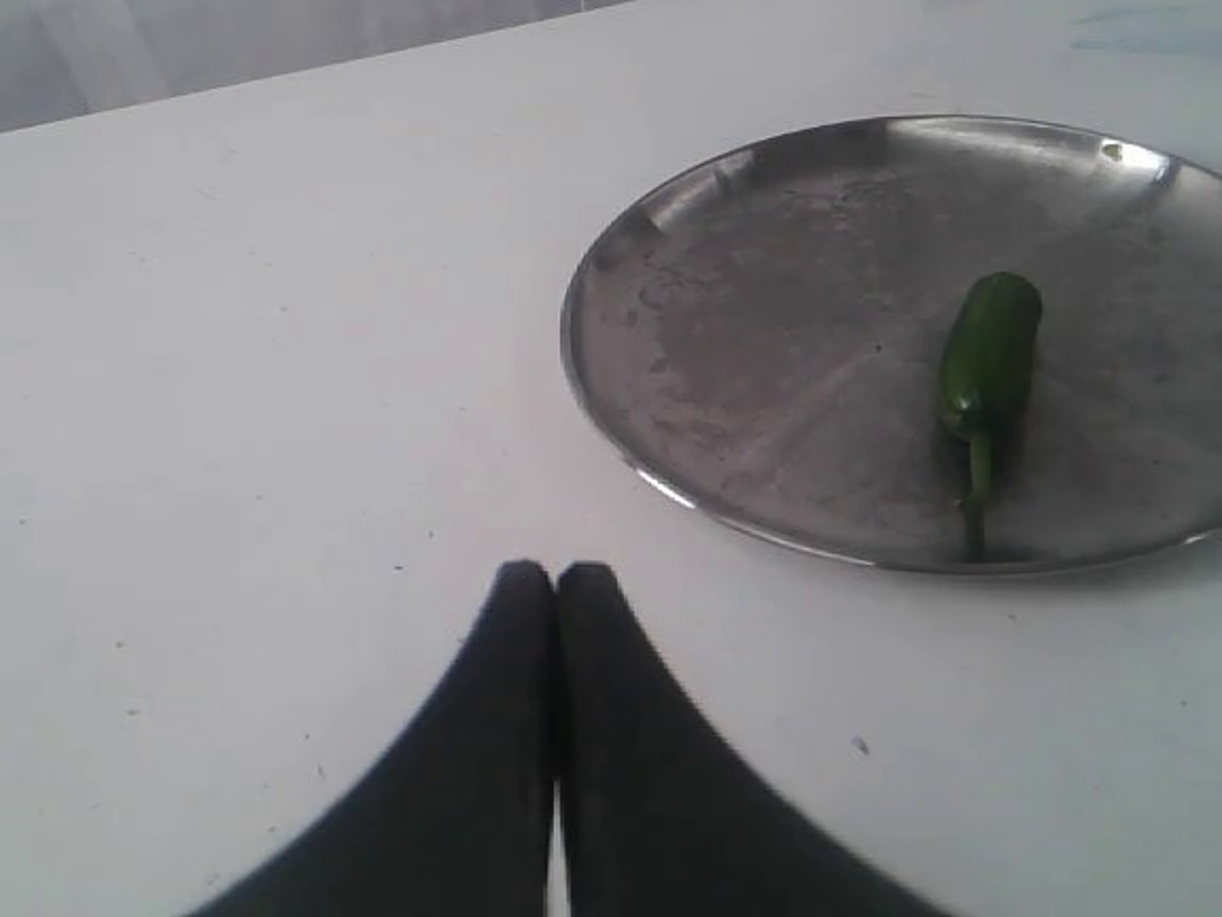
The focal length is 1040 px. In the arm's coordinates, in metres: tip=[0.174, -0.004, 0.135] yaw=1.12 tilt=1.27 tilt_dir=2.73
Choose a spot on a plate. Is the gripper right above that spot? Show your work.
Plate: pixel (756, 364)
Spot straight below the gripper: below the picture
Offset right in the picture: about 0.057 m
Offset up in the picture: about 0.218 m
Picture right, in the arm's axes = (cos(yaw), sin(yaw)) = (cos(1.12), sin(1.12)) = (0.436, 0.900)
Picture up, in the arm's axes = (-sin(yaw), cos(yaw)) = (-0.900, 0.436)
Move = offset right * picture right + offset up * picture up = 0.057 * (0.436, 0.900) + 0.218 * (-0.900, 0.436) = (-0.171, 0.146) m
New position = tip + move = (0.174, -0.004) + (-0.171, 0.146) = (0.003, 0.142) m
Distance to move = sqrt((-0.171)^2 + 0.146^2) = 0.225 m
Lined up (within 0.02 m)? 0.225 >= 0.02, so no
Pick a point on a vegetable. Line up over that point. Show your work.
Vegetable: pixel (987, 364)
Spot straight below the gripper: below the picture
Offset right in the picture: about 0.119 m
Offset up in the picture: about 0.174 m
Picture right, in the arm's axes = (cos(yaw), sin(yaw)) = (cos(1.12), sin(1.12)) = (0.436, 0.900)
Picture up, in the arm's axes = (-sin(yaw), cos(yaw)) = (-0.900, 0.436)
Move = offset right * picture right + offset up * picture up = 0.119 * (0.436, 0.900) + 0.174 * (-0.900, 0.436) = (-0.105, 0.183) m
New position = tip + move = (0.174, -0.004) + (-0.105, 0.183) = (0.069, 0.179) m
Distance to move = sqrt((-0.105)^2 + 0.183^2) = 0.211 m
Lined up to begin with (within 0.02 m)? 0.211 >= 0.02, so no
